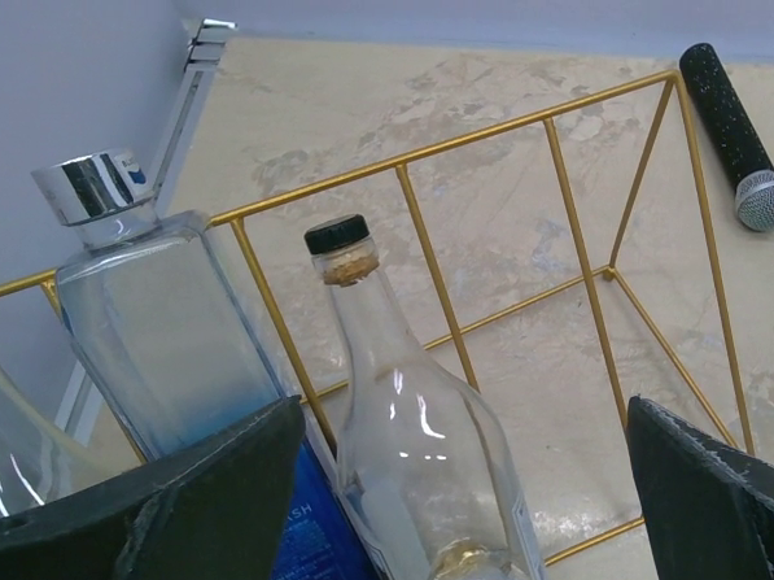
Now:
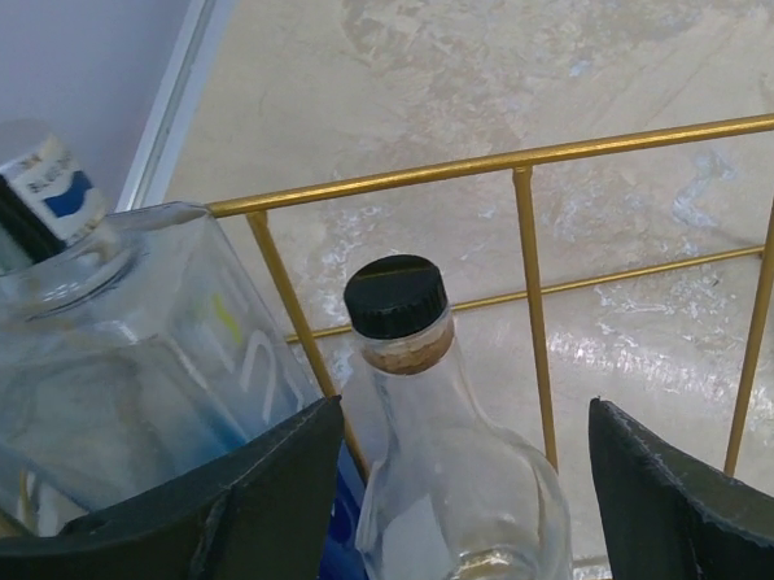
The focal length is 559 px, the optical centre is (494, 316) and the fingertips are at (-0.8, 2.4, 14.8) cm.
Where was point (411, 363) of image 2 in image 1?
[352, 272]
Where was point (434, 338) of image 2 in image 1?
[366, 253]
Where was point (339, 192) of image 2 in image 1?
[288, 198]
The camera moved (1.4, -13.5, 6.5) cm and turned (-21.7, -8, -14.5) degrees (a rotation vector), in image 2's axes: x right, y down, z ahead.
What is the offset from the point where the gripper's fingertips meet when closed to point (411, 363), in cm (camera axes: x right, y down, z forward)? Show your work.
Same point in image 1: (352, 272)
Lens distortion: small
With the camera's turn undone = (352, 272) rotated by (21.7, 8, 14.5) degrees = (466, 18)
Parallax in y = 18 - 363 = -345 px
Pixels from centre = 18 - 316 = -298 px
Depth = (focal length × move down - pixels from centre × move ahead) / parallax = (559 × (-13.5) - (-298) × 6.5) / (-345) = (-7546.5 - (-1937)) / (-345) = -5609.5 / (-345) = 16.3 cm
Right of the camera = (x - centre x) × depth / focal length = (411 - 494) × 16.3 / 559 = -2.4 cm
Down from the camera = (y - centre y) × depth / focal length = (363 - 316) × 16.3 / 559 = 1.4 cm
From the fingertips = (right, down, depth) - fingertips = (-2.4, 1.4, 16.3) - (-0.8, 2.4, 14.8) = (-1.6, -1.0, 1.5) cm
Between the fingers? no
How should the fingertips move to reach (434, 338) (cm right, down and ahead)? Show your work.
Same point in image 1: (366, 253)
Lens distortion: small
With the camera's turn undone = (366, 253) rotated by (21.7, 8, 14.5) degrees = (486, -2)
Parallax in y = -2 - 338 = -340 px
Pixels from centre = -2 - 316 = -318 px
Depth = (focal length × move down - pixels from centre × move ahead) / parallax = (559 × (-13.5) - (-318) × 6.5) / (-340) = (-7546.5 - (-2067)) / (-340) = -5479.5 / (-340) = 16.1 cm
Right of the camera = (x - centre x) × depth / focal length = (434 - 494) × 16.1 / 559 = -1.7 cm
Down from the camera = (y - centre y) × depth / focal length = (338 - 316) × 16.1 / 559 = 0.6 cm
From the fingertips = (right, down, depth) - fingertips = (-1.7, 0.6, 16.1) - (-0.8, 2.4, 14.8) = (-0.9, -1.8, 1.3) cm
Between the fingers? no
